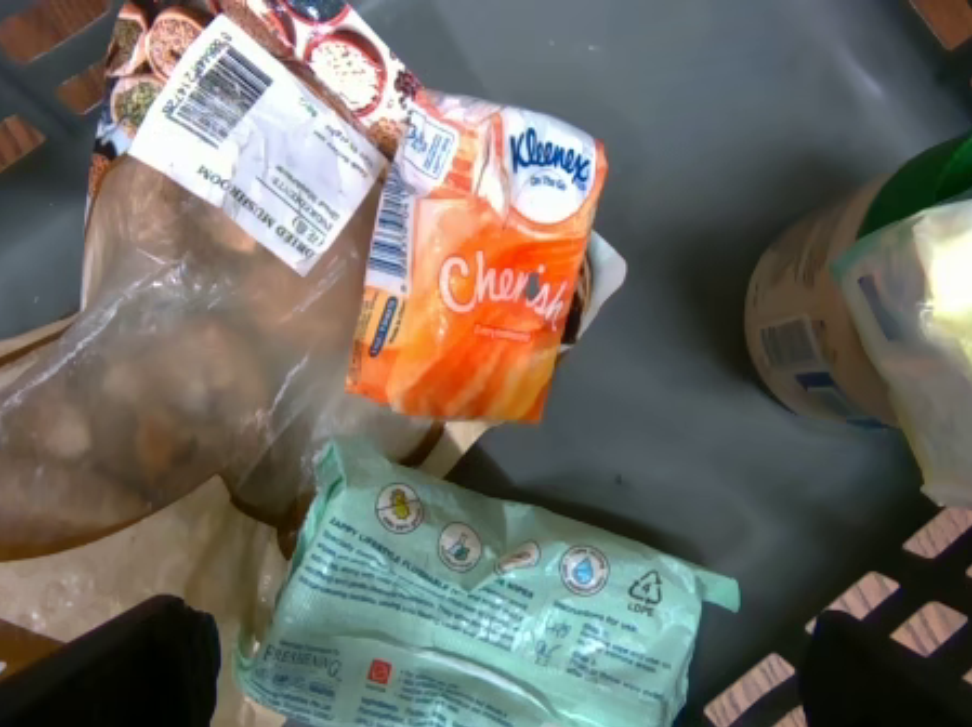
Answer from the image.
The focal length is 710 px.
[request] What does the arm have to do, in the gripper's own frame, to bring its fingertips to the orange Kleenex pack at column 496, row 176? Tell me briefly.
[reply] You'd move 1 millimetre left, 46 millimetres up and 91 millimetres forward.
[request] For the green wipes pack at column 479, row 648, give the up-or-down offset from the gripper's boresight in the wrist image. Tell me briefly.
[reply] That's 64 millimetres down, gripper frame.
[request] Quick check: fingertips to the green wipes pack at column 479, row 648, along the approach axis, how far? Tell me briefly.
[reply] 60 millimetres more.
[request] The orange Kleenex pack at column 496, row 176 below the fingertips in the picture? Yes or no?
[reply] No.
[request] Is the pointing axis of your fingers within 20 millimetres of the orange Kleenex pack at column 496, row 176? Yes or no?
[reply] No
